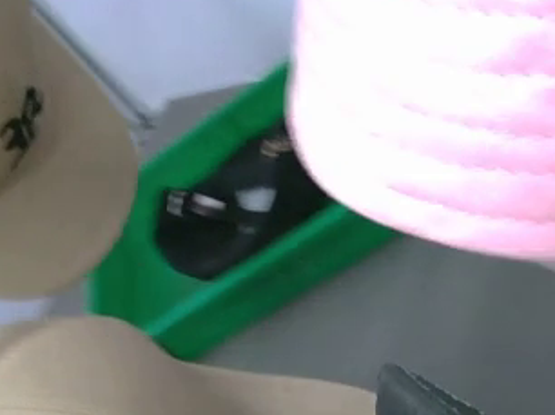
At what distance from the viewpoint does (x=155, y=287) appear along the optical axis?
697 mm

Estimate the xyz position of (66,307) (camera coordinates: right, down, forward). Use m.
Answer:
(-0.243, 0.114, 0.793)

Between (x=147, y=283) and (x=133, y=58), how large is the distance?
13.73 inches

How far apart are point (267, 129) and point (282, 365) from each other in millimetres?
265

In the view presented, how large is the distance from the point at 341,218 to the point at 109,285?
0.860 ft

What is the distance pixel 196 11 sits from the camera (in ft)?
2.664

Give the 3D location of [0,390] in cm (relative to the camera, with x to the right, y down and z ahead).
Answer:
(-11.1, 7.3, 27.0)

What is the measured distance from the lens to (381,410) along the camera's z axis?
14.6 centimetres

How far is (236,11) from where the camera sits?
790 millimetres

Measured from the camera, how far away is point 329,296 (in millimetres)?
572

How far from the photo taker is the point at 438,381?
469 millimetres

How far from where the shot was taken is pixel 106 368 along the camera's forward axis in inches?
11.36

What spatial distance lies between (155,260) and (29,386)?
0.455 m

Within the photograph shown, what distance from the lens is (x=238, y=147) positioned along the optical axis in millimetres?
717

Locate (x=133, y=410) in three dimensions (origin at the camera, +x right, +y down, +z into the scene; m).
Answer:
(-0.057, 0.081, 0.273)

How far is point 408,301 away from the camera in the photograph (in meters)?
0.526
